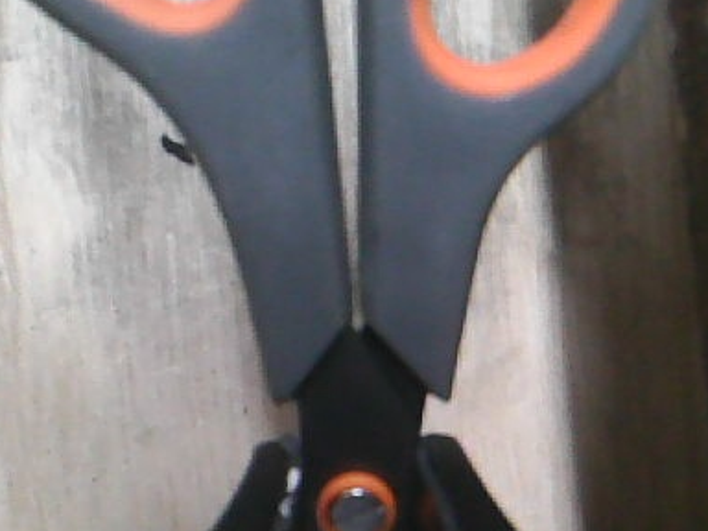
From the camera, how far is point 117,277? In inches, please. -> 6.8
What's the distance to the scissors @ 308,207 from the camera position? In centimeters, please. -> 9.3
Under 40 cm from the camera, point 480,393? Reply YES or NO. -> YES
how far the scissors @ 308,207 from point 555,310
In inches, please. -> 4.7
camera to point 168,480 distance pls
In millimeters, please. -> 173
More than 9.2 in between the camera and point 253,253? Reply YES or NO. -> NO
